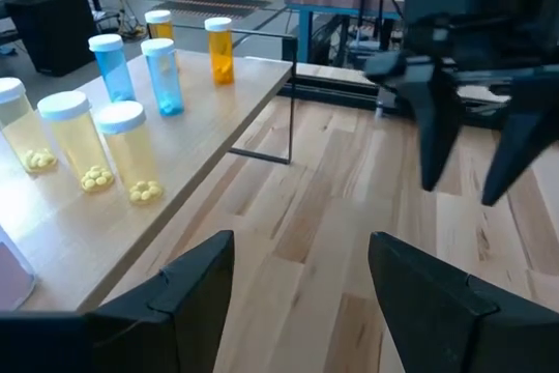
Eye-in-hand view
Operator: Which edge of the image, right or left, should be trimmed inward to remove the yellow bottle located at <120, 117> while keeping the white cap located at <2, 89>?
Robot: right
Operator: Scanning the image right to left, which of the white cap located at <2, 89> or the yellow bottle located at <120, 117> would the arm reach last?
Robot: the white cap
